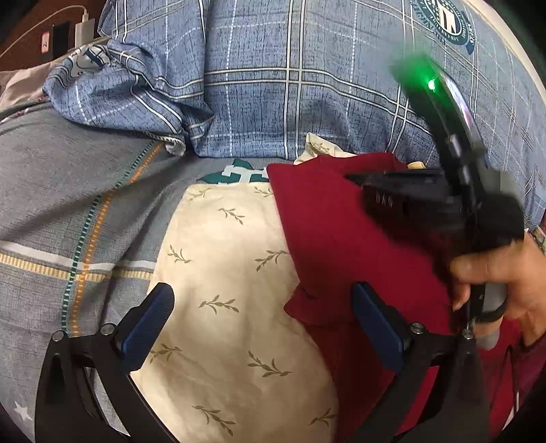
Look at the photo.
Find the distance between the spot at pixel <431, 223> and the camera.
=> 0.097 m.
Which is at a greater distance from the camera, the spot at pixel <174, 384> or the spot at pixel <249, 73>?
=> The spot at pixel <249, 73>.
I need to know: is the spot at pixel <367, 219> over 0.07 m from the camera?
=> Yep.
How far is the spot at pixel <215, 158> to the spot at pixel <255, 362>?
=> 0.242 m.
